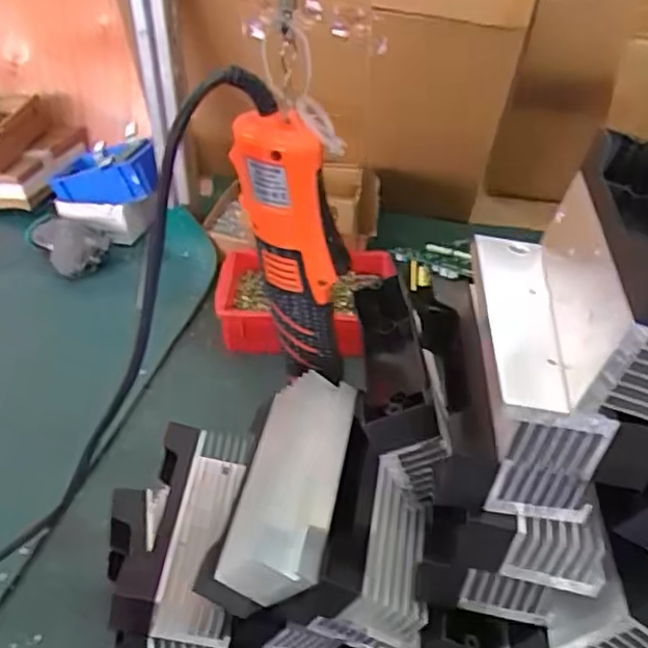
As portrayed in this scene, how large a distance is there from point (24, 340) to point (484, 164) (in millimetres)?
858

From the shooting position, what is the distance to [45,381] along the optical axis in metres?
1.084

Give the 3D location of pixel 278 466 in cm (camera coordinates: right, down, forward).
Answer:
(-2.5, 7.8, 36.0)

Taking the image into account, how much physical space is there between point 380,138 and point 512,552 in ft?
3.806

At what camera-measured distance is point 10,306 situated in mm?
1083

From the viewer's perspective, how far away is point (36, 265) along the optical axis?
1048 millimetres

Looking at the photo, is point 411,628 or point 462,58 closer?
point 411,628

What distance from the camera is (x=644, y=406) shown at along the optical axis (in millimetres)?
229

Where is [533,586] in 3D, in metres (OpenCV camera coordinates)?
(0.092, 0.116, 0.292)

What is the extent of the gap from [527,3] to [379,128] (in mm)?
520

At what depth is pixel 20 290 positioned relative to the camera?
107.0 cm

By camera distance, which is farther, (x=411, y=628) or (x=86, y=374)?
(x=86, y=374)

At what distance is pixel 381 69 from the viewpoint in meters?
1.126

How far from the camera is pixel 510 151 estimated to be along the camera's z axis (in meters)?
1.160

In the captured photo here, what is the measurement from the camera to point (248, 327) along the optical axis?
0.728 m

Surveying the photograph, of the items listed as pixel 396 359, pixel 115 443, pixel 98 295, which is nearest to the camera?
pixel 396 359

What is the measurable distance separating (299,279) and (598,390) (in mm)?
201

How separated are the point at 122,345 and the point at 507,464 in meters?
0.839

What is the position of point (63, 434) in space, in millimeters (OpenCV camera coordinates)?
(-428, 182, 1091)

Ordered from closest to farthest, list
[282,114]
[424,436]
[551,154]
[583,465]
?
[583,465] < [424,436] < [282,114] < [551,154]

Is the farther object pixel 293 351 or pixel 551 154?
pixel 551 154

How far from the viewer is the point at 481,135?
1.128 metres

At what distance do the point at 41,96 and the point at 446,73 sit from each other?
0.708m
